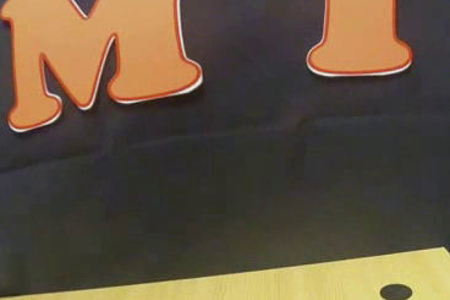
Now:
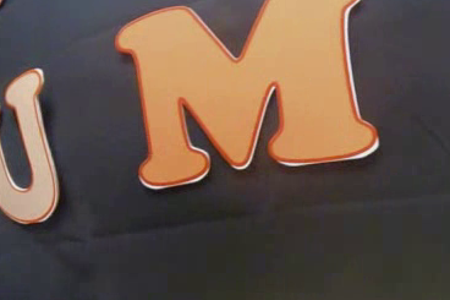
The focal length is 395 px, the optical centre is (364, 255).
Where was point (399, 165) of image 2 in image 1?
[226, 100]
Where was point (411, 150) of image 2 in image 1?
[238, 85]
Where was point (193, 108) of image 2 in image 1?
[50, 60]
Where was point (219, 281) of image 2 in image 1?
[77, 217]
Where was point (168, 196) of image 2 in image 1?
[31, 138]
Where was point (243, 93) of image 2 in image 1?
[89, 44]
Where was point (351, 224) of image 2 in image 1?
[183, 158]
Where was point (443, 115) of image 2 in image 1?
[270, 53]
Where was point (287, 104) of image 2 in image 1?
[124, 50]
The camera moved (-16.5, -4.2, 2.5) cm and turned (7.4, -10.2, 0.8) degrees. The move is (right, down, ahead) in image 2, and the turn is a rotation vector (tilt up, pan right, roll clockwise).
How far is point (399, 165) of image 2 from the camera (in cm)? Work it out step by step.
Match in image 1: (226, 100)
Lens distortion: too large to triangulate
Depth ≈ 56.3 cm
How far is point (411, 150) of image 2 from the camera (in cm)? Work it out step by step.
Match in image 1: (238, 85)
Lens distortion: too large to triangulate
Depth ≈ 55.2 cm
